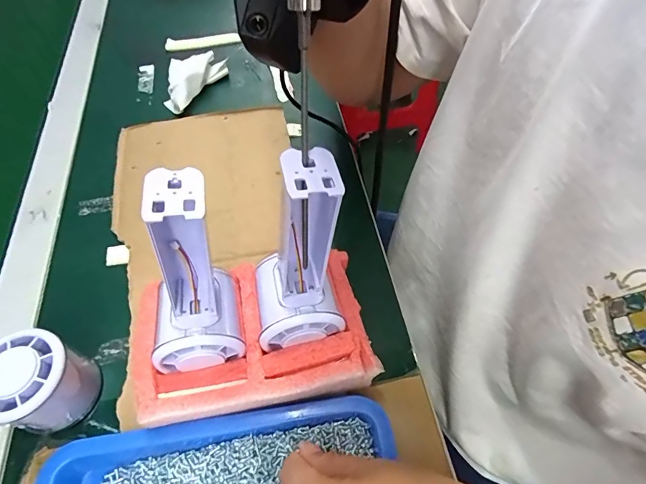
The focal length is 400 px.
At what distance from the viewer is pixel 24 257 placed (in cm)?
36.4

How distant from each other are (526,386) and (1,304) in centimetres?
42.8

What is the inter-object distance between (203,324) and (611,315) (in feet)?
0.736

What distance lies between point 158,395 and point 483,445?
0.283 metres

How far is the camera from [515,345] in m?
0.299

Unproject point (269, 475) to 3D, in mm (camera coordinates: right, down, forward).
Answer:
(-34, 150, 254)

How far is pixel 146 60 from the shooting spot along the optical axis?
511 mm

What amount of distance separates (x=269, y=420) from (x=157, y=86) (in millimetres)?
421

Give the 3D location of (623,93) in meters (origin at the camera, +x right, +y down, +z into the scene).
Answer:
(0.140, -0.069, 0.185)

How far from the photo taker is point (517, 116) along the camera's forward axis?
0.250 meters

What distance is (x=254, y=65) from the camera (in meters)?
0.512

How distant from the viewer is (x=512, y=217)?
258 mm

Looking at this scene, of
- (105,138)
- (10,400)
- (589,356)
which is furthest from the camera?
(105,138)

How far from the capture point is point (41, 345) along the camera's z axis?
0.264 meters

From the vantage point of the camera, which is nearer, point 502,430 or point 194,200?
point 194,200

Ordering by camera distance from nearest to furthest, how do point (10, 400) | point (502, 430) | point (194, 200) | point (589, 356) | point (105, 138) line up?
1. point (194, 200)
2. point (589, 356)
3. point (10, 400)
4. point (502, 430)
5. point (105, 138)

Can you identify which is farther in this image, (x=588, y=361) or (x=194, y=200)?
(x=588, y=361)

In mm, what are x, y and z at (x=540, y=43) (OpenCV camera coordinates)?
(123, -113, 225)

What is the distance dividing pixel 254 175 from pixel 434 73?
19.6 cm

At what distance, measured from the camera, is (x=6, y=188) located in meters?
0.510

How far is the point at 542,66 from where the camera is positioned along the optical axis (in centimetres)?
22.5

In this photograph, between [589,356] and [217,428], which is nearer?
[589,356]

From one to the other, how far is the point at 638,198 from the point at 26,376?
0.351m
